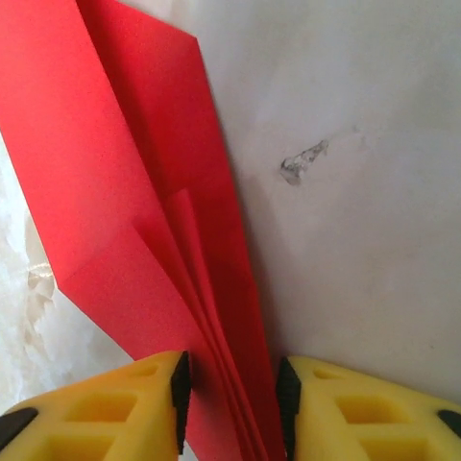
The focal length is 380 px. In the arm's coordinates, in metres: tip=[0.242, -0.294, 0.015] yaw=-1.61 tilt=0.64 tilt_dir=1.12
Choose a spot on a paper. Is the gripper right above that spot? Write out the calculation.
Paper: at (97, 88)
Going straight down, the gripper lands at: (238, 371)
Gap right in the picture ≈ -0.050 m
Gap up in the picture ≈ 0.071 m
Picture right, in the arm's axes = (cos(yaw), sin(yaw)) = (cos(-1.61), sin(-1.61)) = (-0.039, -0.999)
Picture up, in the arm's axes = (-sin(yaw), cos(yaw)) = (0.999, -0.039)
Move = gap right × picture right + gap up × picture up = -0.050 × (-0.039, -0.999) + 0.071 × (0.999, -0.039) = (0.073, 0.047) m
Goal = tip + move = (0.242, -0.294) + (0.073, 0.047) = (0.315, -0.247) m
Length of the move = √(0.073² + 0.047²) = 0.087 m
Lined up (within 0.02 m)? 0.087 ≥ 0.02, so no
